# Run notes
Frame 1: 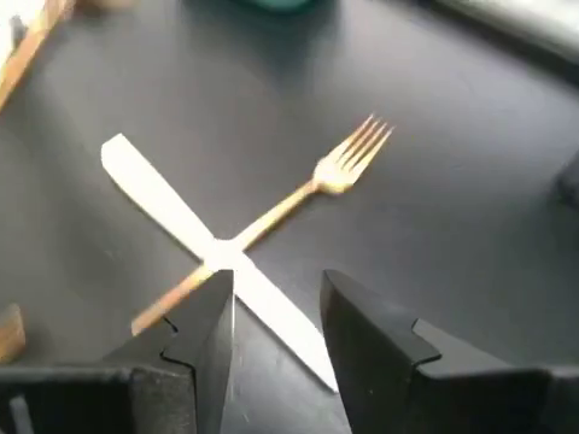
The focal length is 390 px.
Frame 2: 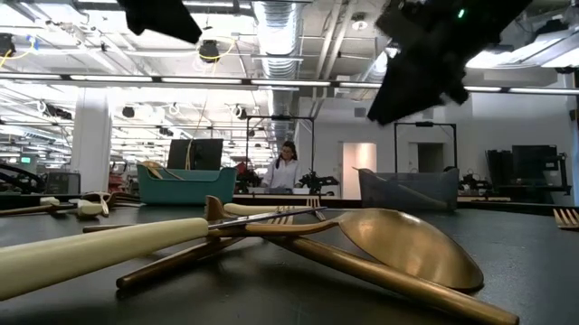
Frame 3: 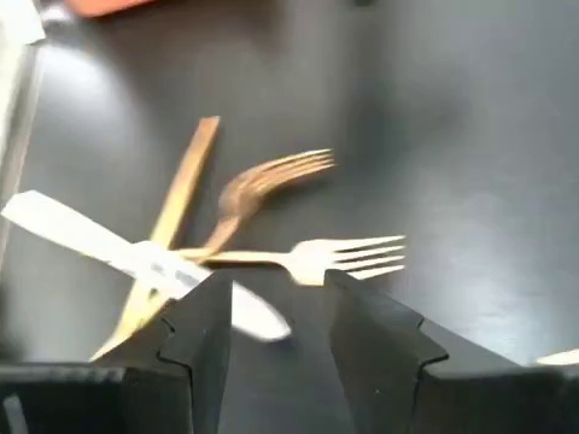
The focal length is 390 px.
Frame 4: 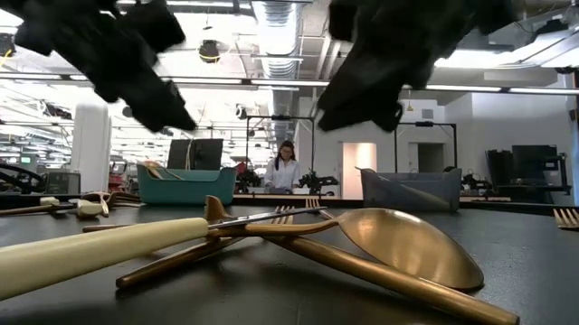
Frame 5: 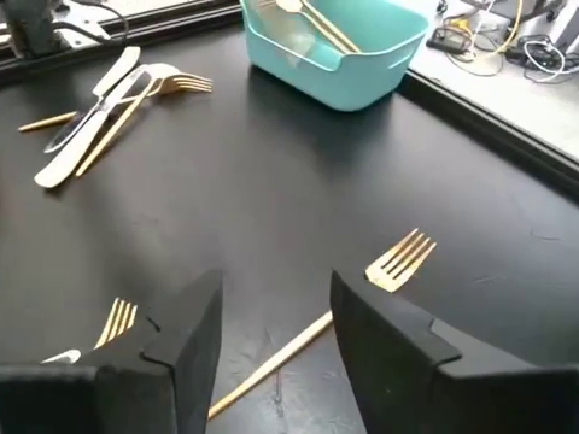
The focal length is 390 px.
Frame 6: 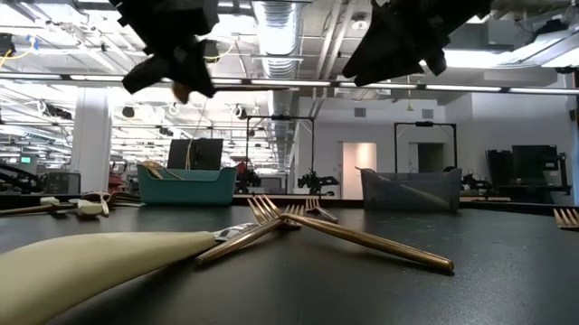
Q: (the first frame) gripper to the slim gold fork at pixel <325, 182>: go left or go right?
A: Right.
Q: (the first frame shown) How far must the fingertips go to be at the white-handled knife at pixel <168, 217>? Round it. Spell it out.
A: Eighteen centimetres.
